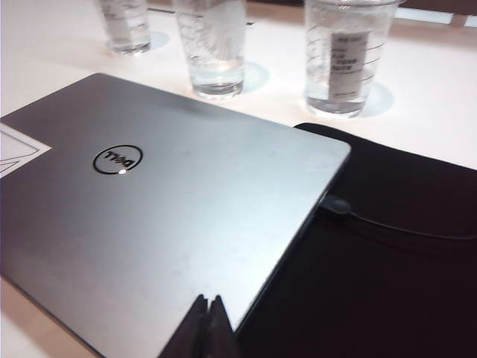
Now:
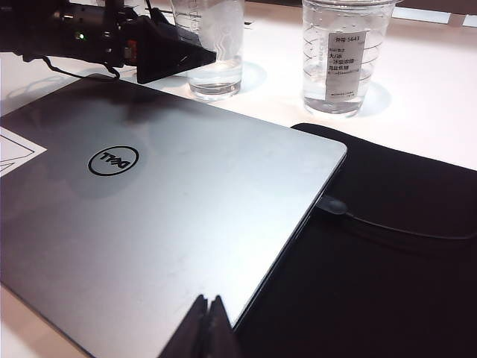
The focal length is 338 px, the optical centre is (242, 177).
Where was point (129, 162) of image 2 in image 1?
[133, 161]
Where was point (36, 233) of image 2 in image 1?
[42, 230]
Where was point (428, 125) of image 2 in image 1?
[431, 125]
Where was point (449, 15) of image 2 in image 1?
[451, 15]
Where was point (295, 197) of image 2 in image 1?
[299, 196]
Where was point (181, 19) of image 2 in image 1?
[183, 18]
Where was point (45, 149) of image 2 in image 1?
[49, 147]
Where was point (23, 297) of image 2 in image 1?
[29, 295]
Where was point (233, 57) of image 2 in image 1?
[235, 58]
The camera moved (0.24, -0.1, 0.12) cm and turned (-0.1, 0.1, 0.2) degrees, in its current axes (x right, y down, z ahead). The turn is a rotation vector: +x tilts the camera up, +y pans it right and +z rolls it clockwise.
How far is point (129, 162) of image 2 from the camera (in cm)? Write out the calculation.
Match in image 1: (133, 161)
Lens distortion: small
Without the rotation = (133, 161) rotated by (0.1, -0.1, -0.2) degrees = (132, 161)
Disparity in x = 132 − 129 = 3 px, too small to triangulate
Depth ≈ 27.9 cm
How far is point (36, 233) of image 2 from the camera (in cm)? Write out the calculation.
Match in image 1: (42, 230)
Lens distortion: small
Without the rotation = (42, 230) rotated by (0.1, -0.1, -0.2) degrees = (41, 230)
Disparity in x = 41 − 36 = 5 px, too small to triangulate
Depth ≈ 22.6 cm
